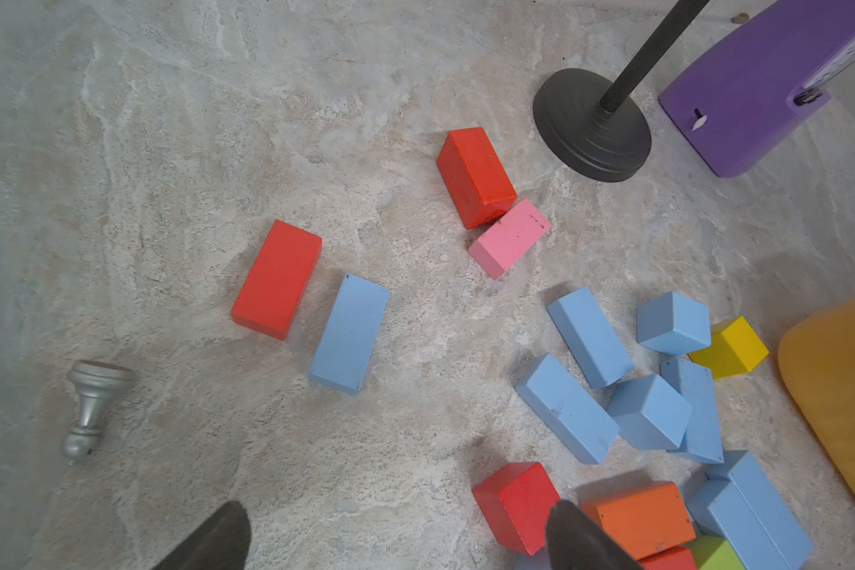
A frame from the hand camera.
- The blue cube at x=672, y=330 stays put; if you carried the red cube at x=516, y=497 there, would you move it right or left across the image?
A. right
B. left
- A. right
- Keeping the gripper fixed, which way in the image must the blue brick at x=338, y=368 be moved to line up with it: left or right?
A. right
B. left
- A. right
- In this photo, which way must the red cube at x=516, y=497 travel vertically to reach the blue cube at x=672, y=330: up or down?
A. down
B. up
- B. up
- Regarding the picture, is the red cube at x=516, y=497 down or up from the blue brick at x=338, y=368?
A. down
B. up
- A. down
